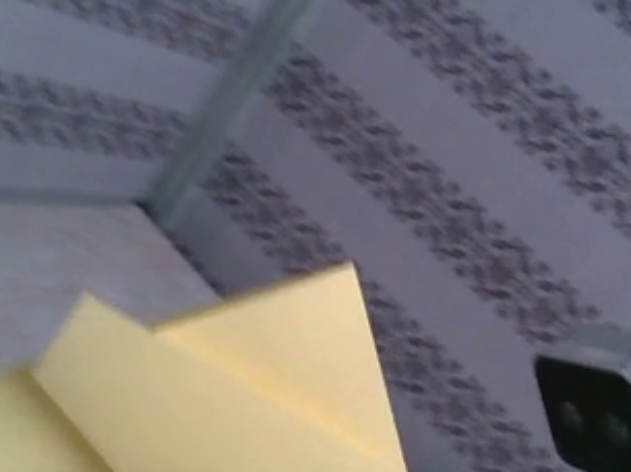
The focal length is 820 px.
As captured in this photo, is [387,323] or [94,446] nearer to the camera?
[94,446]

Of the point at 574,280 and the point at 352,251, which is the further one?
the point at 352,251

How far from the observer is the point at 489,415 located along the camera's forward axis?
78.6cm

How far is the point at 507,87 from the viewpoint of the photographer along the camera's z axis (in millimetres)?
787

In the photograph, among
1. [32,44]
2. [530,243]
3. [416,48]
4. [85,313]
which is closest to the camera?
[85,313]

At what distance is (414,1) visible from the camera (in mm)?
839

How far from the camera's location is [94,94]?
2.662 ft

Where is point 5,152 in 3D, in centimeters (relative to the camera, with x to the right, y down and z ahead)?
(-29.0, -7.7, 77.4)

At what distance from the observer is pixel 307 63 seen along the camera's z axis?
90.0cm

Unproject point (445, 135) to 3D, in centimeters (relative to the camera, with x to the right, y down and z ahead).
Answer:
(13.0, -9.9, 81.9)

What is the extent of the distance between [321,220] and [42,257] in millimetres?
303

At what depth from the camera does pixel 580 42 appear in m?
0.75

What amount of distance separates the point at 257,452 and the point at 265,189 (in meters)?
0.75

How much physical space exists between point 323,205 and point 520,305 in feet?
0.78

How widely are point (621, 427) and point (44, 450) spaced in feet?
0.51

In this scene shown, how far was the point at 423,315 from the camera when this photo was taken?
0.82 m

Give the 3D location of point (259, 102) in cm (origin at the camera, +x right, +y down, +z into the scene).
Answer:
(-6.2, -14.8, 92.9)

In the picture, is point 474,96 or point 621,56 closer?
point 621,56

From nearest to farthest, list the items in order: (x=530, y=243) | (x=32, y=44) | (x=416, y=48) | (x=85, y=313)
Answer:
(x=85, y=313), (x=32, y=44), (x=530, y=243), (x=416, y=48)

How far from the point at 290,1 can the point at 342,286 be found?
750 millimetres

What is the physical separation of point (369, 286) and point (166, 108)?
0.29 m

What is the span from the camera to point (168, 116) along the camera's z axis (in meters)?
0.91

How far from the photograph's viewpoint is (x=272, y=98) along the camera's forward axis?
3.023 feet
